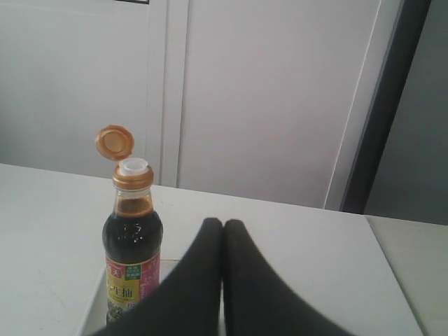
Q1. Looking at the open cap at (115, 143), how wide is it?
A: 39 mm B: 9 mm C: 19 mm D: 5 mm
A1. A: 39 mm

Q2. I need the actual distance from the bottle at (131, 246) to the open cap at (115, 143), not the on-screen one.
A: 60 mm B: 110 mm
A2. B: 110 mm

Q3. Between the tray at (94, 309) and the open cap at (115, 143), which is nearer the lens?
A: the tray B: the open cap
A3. B: the open cap

